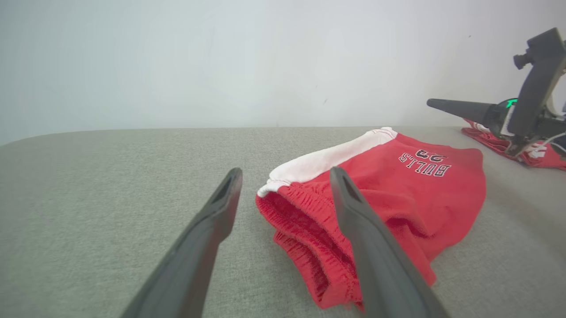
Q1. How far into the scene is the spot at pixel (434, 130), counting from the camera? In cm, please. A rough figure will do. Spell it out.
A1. forty-nine centimetres

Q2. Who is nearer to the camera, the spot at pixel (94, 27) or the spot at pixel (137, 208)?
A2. the spot at pixel (137, 208)

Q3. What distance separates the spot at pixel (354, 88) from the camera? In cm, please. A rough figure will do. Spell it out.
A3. fifty-six centimetres

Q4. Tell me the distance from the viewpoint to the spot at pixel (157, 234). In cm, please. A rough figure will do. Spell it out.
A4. eighteen centimetres

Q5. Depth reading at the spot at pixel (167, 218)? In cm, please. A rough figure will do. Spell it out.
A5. nineteen centimetres

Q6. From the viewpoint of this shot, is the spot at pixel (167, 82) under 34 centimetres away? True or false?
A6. false

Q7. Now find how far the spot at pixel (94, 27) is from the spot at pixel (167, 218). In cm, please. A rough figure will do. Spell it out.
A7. forty-one centimetres

